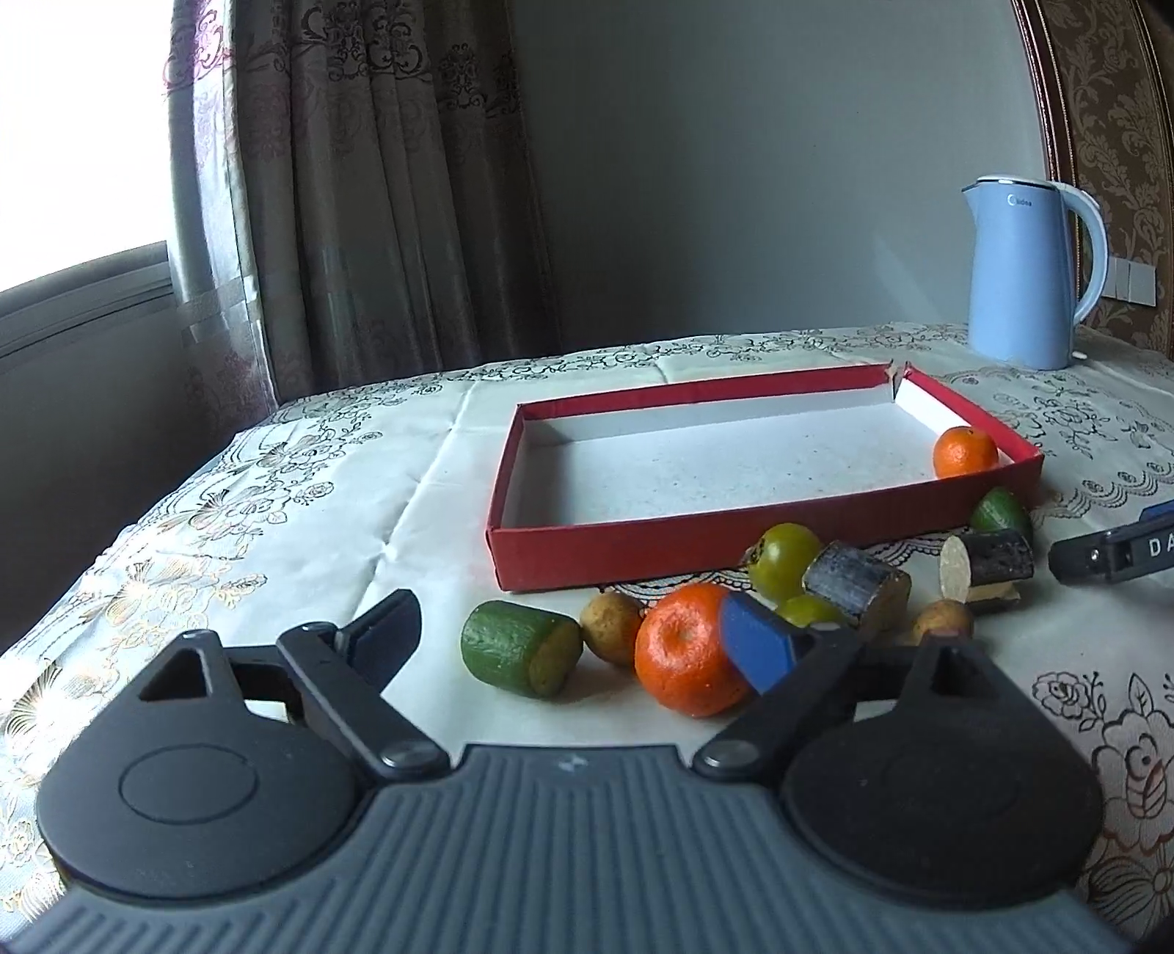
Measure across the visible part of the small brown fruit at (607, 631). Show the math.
Actual span ≈ 2.6 cm
Endpoints: (603, 660), (615, 591)
Span in the image = sqrt((615 - 603)^2 + (660 - 591)^2) = 70 px
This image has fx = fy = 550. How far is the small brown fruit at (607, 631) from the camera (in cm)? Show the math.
Distance from the camera = focal length * actual span / span in the image = 550 * 2.6 / 70 = 20.4 cm
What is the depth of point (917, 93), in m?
0.770
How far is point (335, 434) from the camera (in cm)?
50.6
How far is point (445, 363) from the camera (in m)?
0.986
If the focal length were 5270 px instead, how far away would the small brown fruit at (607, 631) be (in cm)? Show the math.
Distance from the camera = focal length * actual span / span in the image = 5270 * 2.6 / 70 = 195.7 cm
